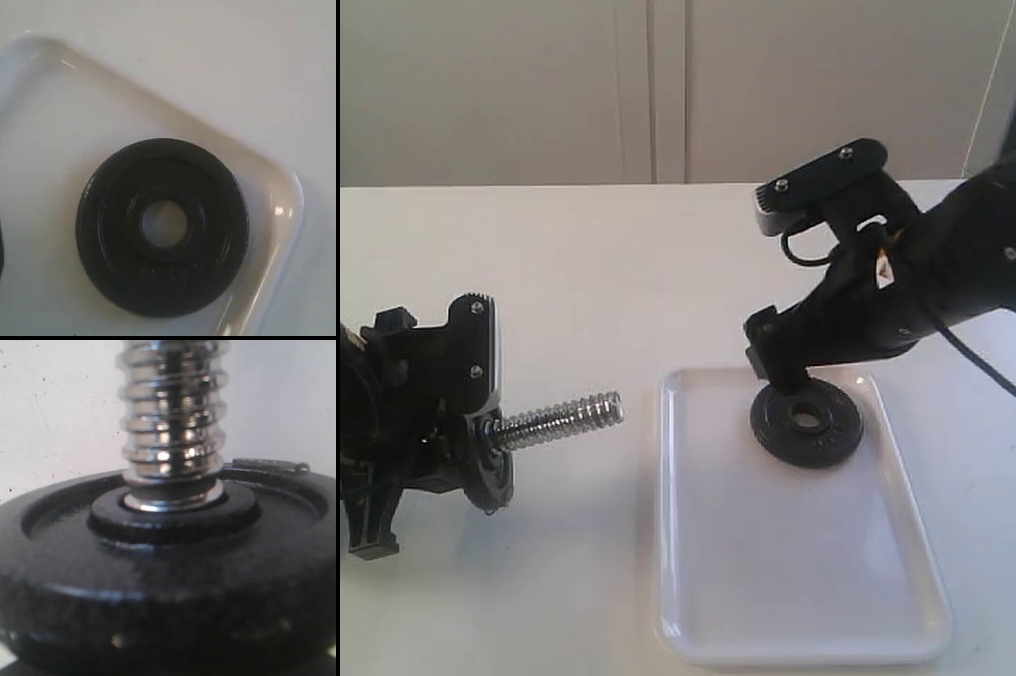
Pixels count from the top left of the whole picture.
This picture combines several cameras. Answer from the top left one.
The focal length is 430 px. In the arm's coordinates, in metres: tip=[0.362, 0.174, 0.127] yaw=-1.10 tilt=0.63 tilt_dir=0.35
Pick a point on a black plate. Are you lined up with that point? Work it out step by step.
Black plate: at (162, 226)
Spot straight below the gripper: (157, 258)
Offset right in the image ~ 0.003 m
Offset up in the image ~ 0.017 m
Image right, in the arm's axes = (cos(yaw), sin(yaw)) = (cos(-1.10), sin(-1.10)) = (0.454, -0.891)
Image up, in the arm's axes = (-sin(yaw), cos(yaw)) = (0.891, 0.454)
Move = offset right * image right + offset up * image up = 0.003 * (0.454, -0.891) + 0.017 * (0.891, 0.454) = (0.017, 0.005) m
Goal = tip + move = (0.362, 0.174) + (0.017, 0.005) = (0.379, 0.179) m
Distance to move = sqrt(0.017**2 + 0.005**2) = 0.018 m
Lined up (within 0.02 m)? 0.018 < 0.02, so yes
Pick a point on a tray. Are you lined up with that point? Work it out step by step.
Tray: at (36, 126)
Spot straight below the gripper: (157, 258)
Offset right in the image ~ -0.071 m
Offset up in the image ~ 0.073 m
Image right, in the arm's axes = (cos(yaw), sin(yaw)) = (cos(-1.10), sin(-1.10)) = (0.454, -0.891)
Image up, in the arm's axes = (-sin(yaw), cos(yaw)) = (0.891, 0.454)
Move = offset right * image right + offset up * image up = -0.071 * (0.454, -0.891) + 0.073 * (0.891, 0.454) = (0.033, 0.096) m
Goal = tip + move = (0.362, 0.174) + (0.033, 0.096) = (0.395, 0.270) m
Distance to move = sqrt(0.033**2 + 0.096**2) = 0.102 m
Lined up (within 0.02 m)? 0.102 >= 0.02, so no
